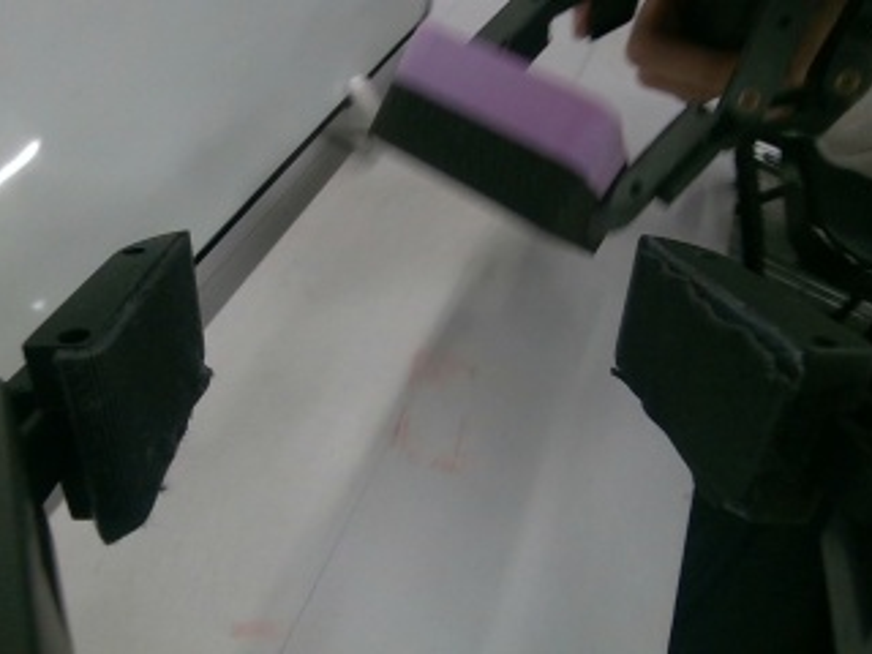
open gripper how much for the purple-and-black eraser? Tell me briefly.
3 centimetres
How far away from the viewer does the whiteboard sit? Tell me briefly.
16 centimetres.
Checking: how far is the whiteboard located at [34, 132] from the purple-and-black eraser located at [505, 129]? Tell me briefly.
About 13 centimetres apart.
